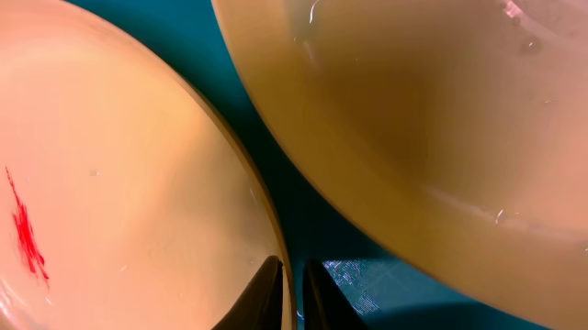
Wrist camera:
> Distance of the smeared orange plate at pixel 119,183 from the lens? Reply in plain English.
Along the camera's viewing axis, the smeared orange plate at pixel 119,183 is 0.114 m out.
> Work out how far the surface at 547,236 is from the camera's viewpoint. Reply in plain English.
In this image, the depth of the surface at 547,236 is roughly 0.076 m.
> How much distance separates the camera from the surface at 483,16? Reply in plain English.
The depth of the surface at 483,16 is 0.069 m.
> Would the surface at 35,218 be farther from the viewpoint than the surface at 386,121? Reply YES or NO.
YES
